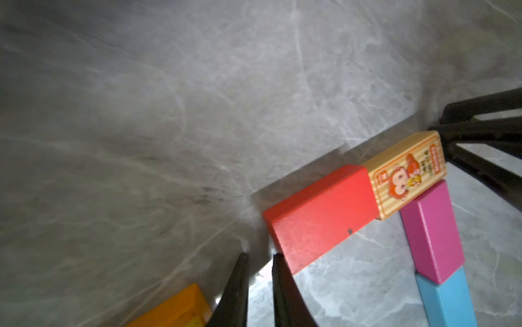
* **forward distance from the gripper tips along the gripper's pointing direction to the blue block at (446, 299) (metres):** 0.010
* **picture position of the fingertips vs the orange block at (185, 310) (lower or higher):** higher
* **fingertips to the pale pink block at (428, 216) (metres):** 0.110
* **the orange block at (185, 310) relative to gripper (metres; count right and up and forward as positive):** (-0.032, -0.001, -0.019)
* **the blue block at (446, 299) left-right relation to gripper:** right
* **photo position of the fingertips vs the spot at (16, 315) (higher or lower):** higher
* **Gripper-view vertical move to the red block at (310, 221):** up
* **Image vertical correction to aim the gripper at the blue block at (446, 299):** down
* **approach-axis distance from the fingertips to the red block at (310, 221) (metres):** 0.007
